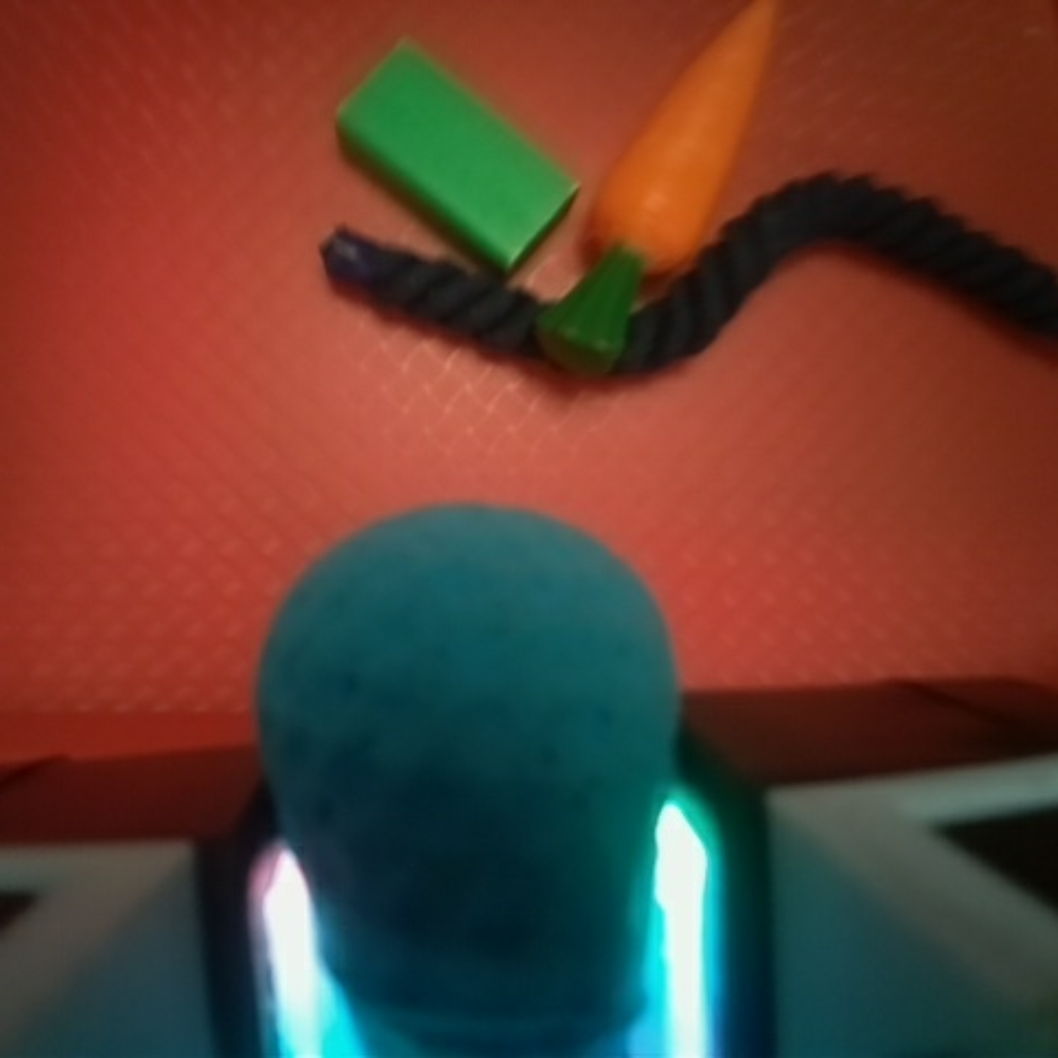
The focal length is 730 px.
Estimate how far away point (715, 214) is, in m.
0.206
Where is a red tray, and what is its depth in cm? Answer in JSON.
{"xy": [102, 408], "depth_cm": 20.2}
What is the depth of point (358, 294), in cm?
20.4
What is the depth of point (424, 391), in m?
0.206
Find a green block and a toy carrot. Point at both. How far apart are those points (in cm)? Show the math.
Green block: at (415, 126), depth ≈ 19.1 cm
Toy carrot: at (660, 192), depth ≈ 17.8 cm
Difference in the image plane ≈ 6.7 cm
Depth difference = 19.1 − 17.8 = 1.3 cm
Distance = √(difference in the image plane² + depth difference²) = √(6.7² + 1.3²) = 6.8 cm
